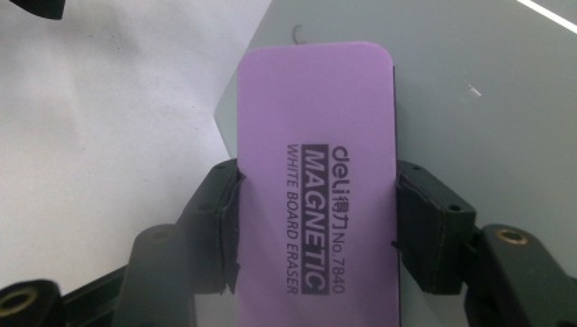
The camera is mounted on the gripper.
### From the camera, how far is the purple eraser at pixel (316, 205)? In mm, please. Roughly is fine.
89 mm

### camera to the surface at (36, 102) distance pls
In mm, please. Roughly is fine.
192 mm

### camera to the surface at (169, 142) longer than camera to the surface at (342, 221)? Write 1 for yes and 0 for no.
1

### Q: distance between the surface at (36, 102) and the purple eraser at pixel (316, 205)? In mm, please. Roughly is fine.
208 mm

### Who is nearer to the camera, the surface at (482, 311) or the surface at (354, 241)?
the surface at (482, 311)

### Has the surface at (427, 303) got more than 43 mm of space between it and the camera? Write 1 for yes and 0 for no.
1

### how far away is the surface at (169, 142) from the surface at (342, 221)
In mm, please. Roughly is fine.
146 mm

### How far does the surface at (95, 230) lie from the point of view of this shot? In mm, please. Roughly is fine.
152 mm

